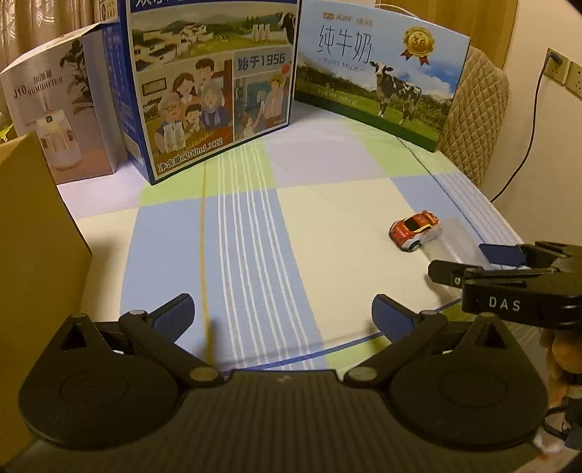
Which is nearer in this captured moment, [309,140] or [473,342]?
[473,342]

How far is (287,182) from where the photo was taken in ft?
0.976

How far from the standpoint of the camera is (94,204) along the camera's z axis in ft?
0.831

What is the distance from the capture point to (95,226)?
0.759ft

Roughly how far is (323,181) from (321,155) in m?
0.055

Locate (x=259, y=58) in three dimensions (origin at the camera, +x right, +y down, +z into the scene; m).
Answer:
(-0.029, -0.205, 0.276)

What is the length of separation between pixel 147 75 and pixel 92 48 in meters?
0.090

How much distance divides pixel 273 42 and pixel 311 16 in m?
0.158

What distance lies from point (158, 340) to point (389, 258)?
0.208m

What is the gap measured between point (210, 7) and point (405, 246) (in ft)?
0.985

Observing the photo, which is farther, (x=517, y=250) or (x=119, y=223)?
(x=119, y=223)

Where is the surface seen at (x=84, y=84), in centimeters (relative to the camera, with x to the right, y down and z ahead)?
(-21.2, -15.6, 19.9)

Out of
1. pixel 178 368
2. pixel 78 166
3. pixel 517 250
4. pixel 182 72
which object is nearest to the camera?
pixel 178 368

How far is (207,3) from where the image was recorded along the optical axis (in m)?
0.187

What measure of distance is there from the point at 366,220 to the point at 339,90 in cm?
27.1

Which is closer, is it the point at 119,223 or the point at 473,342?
the point at 473,342

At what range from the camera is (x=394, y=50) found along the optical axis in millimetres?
318

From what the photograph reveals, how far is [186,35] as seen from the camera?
197mm

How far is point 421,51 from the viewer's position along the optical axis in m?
0.294

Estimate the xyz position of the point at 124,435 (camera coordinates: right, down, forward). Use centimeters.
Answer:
(-3.1, 4.0, 3.5)

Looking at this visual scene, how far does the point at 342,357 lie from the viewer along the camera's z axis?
17.0 centimetres

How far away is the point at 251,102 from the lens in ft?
1.029

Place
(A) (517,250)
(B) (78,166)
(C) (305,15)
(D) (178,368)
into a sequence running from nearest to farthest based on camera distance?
(D) (178,368)
(A) (517,250)
(B) (78,166)
(C) (305,15)
